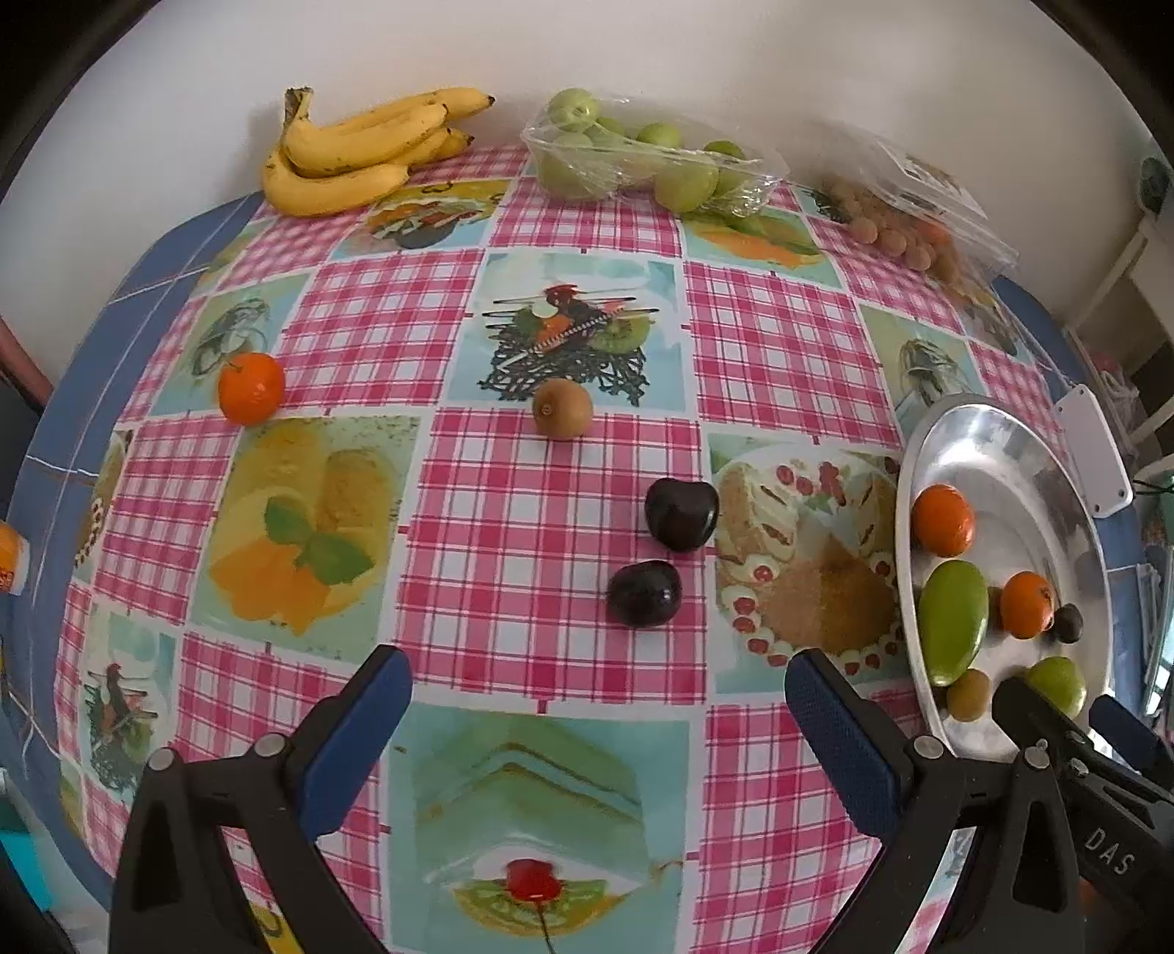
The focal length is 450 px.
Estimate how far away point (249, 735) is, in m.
0.133
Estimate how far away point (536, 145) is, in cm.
21.3
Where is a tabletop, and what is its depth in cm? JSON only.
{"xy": [529, 514], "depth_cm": 17.8}
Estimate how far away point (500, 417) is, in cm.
19.4
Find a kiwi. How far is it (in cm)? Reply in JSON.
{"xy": [562, 408], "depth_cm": 17.2}
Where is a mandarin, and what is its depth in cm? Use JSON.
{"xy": [252, 387], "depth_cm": 16.7}
